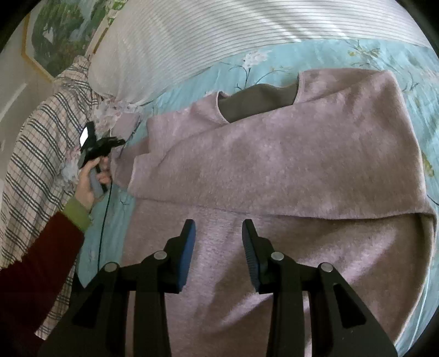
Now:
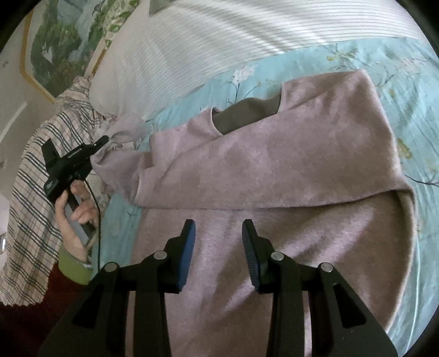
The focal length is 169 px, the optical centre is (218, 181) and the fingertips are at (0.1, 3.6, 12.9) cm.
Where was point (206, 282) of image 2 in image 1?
[201, 290]
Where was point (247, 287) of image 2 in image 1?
[248, 304]
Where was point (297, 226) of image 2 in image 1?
[312, 241]
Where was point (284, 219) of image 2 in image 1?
[296, 229]
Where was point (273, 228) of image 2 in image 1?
[282, 238]
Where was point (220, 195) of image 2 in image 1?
[223, 193]
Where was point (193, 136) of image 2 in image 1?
[195, 122]
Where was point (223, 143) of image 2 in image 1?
[229, 132]
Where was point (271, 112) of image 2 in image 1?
[286, 102]
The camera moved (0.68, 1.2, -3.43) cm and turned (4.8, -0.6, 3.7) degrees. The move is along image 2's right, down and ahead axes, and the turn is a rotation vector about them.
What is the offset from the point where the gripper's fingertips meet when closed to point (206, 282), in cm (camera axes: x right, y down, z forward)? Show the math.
In image 1: (201, 290)
Lens distortion: too large to triangulate
Estimated depth ≈ 17.4 cm
Right of the camera ≈ -1.4 cm
Down from the camera ≈ 11.9 cm
Offset = (right, down, depth) − fingertips = (-1.4, 11.9, 17.4) − (0.1, 3.6, 12.9) = (-1.5, 8.3, 4.5) cm
Between the fingers? no
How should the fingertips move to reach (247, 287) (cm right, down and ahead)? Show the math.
In image 1: (248, 304)
Lens distortion: too large to triangulate
Estimated depth ≈ 15.2 cm
Right of the camera ≈ 3.1 cm
Down from the camera ≈ 11.3 cm
Offset = (right, down, depth) − fingertips = (3.1, 11.3, 15.2) − (0.1, 3.6, 12.9) = (3.0, 7.7, 2.3) cm
Between the fingers? no
